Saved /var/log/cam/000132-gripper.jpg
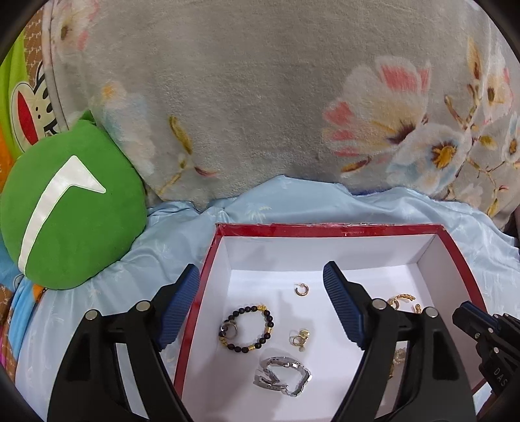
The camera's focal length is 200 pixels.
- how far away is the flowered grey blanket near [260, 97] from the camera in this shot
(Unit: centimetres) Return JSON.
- {"result_cm": 24}
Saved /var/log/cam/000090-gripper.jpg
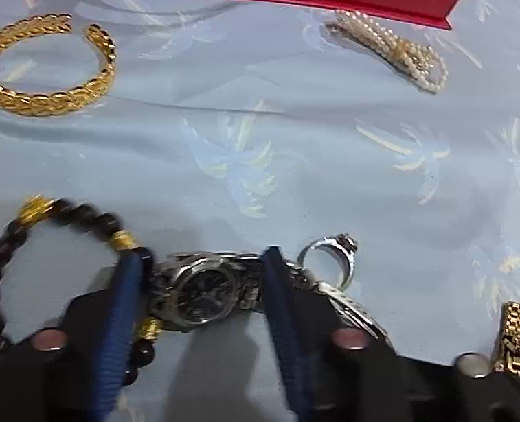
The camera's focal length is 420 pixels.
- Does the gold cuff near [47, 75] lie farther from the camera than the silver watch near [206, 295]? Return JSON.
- {"result": true}
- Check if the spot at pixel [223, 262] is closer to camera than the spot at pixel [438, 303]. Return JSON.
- {"result": true}
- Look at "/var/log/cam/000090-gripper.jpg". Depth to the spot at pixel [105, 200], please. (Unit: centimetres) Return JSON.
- {"result_cm": 14}
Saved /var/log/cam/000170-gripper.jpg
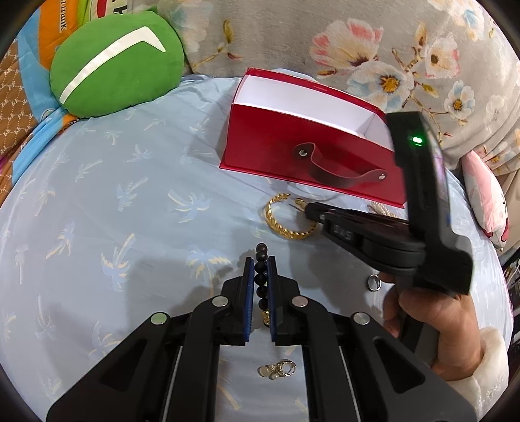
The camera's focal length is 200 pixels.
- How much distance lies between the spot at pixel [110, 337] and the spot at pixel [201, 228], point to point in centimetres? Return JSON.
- {"result_cm": 14}
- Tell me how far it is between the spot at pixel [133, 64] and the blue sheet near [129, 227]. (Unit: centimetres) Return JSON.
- {"result_cm": 38}
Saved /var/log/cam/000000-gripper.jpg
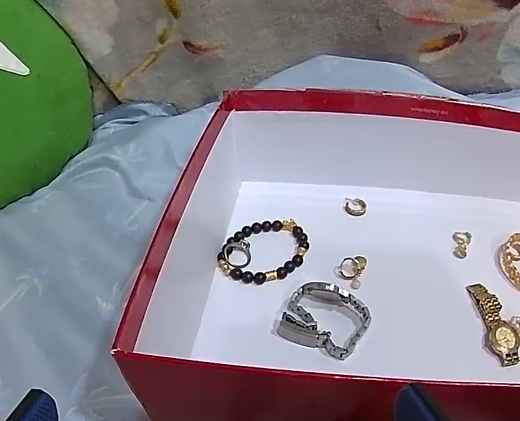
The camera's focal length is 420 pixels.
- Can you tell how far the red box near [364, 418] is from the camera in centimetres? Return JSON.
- {"result_cm": 15}
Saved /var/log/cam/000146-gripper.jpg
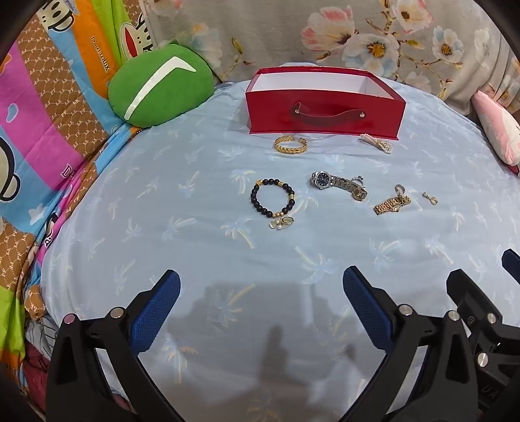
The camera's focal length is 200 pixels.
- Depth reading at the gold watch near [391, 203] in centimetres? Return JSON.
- {"result_cm": 23}
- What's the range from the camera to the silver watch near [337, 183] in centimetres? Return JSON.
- {"result_cm": 27}
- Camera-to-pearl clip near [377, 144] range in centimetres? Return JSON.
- {"result_cm": 32}
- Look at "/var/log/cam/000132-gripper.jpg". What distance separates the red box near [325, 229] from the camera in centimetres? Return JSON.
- {"result_cm": 22}
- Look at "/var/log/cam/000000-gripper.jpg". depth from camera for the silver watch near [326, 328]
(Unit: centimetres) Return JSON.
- {"result_cm": 25}
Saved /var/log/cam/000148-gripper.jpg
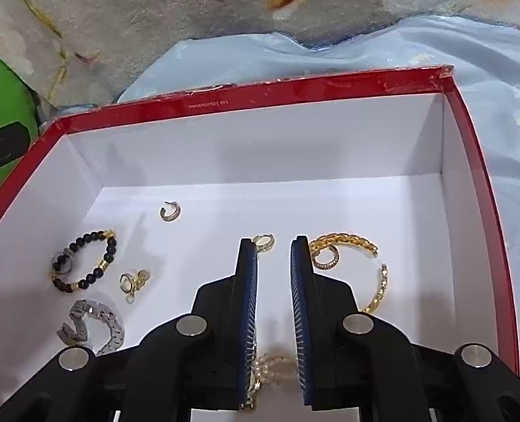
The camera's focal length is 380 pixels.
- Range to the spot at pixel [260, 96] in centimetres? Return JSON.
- {"result_cm": 24}
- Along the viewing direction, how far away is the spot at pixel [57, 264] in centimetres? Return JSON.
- {"result_cm": 31}
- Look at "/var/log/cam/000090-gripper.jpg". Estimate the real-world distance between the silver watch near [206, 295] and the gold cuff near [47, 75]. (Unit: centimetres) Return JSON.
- {"result_cm": 11}
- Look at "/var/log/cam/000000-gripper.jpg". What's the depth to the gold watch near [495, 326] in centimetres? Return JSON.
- {"result_cm": 24}
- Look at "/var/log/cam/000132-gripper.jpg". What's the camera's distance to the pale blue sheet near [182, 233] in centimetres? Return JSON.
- {"result_cm": 30}
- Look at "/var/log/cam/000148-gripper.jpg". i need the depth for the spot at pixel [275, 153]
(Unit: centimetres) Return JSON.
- {"result_cm": 28}
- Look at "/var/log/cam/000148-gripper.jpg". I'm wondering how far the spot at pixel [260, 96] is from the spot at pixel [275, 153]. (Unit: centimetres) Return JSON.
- {"result_cm": 5}
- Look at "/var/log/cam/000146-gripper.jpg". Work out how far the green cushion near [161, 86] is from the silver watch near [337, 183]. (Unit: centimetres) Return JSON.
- {"result_cm": 57}
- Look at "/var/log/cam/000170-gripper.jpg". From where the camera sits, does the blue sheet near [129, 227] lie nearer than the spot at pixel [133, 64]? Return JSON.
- {"result": true}
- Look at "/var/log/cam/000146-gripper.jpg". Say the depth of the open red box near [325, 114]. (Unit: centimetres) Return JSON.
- {"result_cm": 34}
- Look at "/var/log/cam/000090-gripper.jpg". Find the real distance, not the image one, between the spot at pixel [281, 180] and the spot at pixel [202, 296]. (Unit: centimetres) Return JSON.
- {"result_cm": 6}
